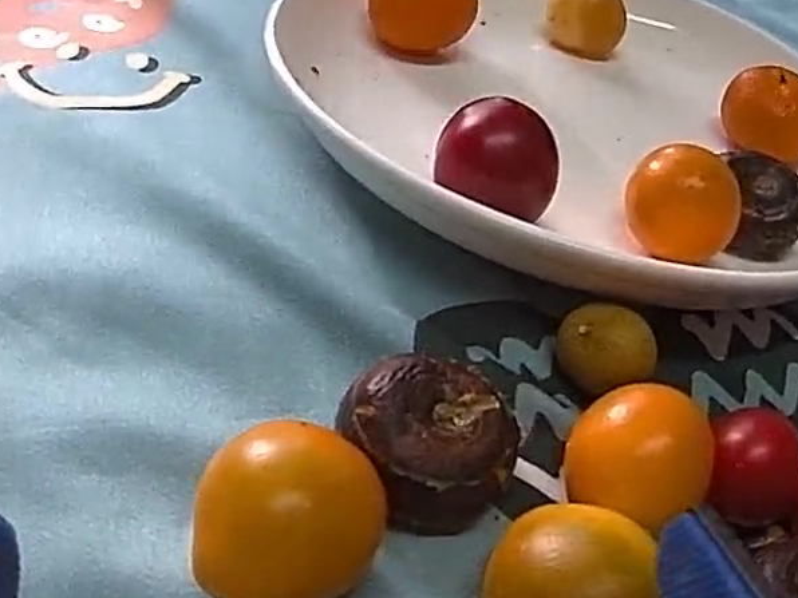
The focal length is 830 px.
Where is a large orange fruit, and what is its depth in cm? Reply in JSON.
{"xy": [289, 519], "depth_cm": 14.9}
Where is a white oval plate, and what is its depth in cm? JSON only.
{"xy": [336, 75], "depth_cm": 31.7}
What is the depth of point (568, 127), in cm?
31.6
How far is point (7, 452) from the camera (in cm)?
18.2
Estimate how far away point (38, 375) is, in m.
0.20
